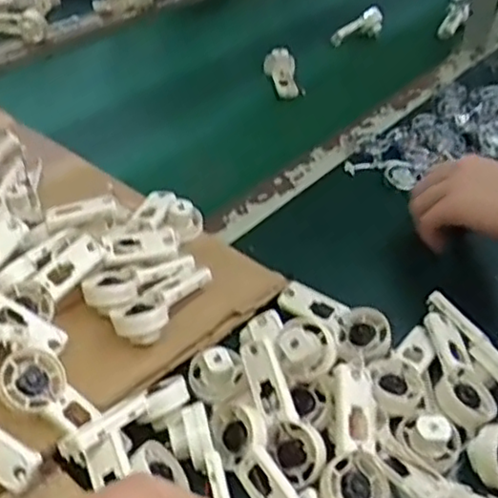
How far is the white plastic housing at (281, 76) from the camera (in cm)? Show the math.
Edge pixels: (274, 48), (291, 99)
Real size: about 6.7 cm
Apparent size = sqrt((291 - 274)^2 + (99 - 48)^2) = 54 px
Focal length: about 680 px
Distance = focal length * real size / apparent size = 680 * 6.7 / 54 = 84.4 cm
